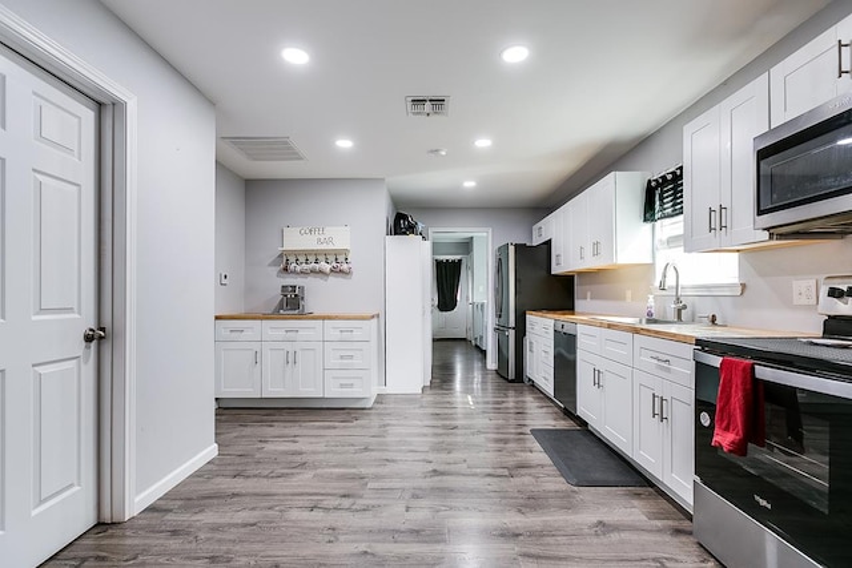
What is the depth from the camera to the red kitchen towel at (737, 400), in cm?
149.4
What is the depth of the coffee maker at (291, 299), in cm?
436.7
